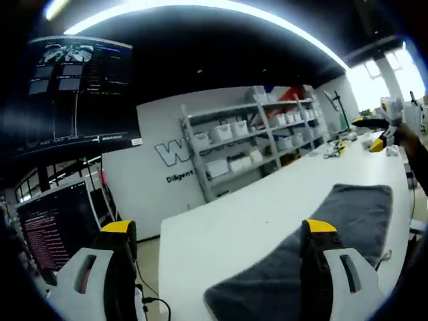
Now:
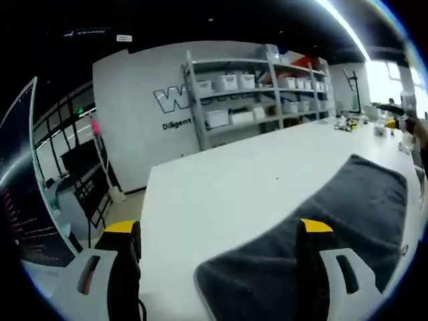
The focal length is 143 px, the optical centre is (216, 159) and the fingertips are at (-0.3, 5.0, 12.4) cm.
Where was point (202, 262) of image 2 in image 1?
[209, 287]
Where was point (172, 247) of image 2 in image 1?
[187, 280]
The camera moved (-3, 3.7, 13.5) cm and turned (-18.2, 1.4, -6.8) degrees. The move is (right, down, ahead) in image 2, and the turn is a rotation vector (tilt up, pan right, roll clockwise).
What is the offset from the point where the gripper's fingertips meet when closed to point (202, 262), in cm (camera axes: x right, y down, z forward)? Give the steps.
Match in image 1: (209, 287)
Lens distortion: too large to triangulate
Depth by eye ≈ 23.1 cm
Right of the camera ≈ -2.9 cm
Down from the camera ≈ 20.6 cm
From the fingertips = (right, down, depth) - fingertips = (-2.9, 20.6, 23.1) - (-0.3, 5.0, 12.4) = (-2.6, 15.6, 10.7) cm
Between the fingers? no
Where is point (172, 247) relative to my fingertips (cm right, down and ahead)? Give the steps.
Match in image 1: (187, 280)
Lens distortion: too large to triangulate
Depth by eye ≈ 27.7 cm
Right of the camera ≈ -10.4 cm
Down from the camera ≈ 20.5 cm
From the fingertips = (right, down, depth) - fingertips = (-10.4, 20.5, 27.7) - (-0.3, 5.0, 12.4) = (-10.1, 15.5, 15.3) cm
Between the fingers? no
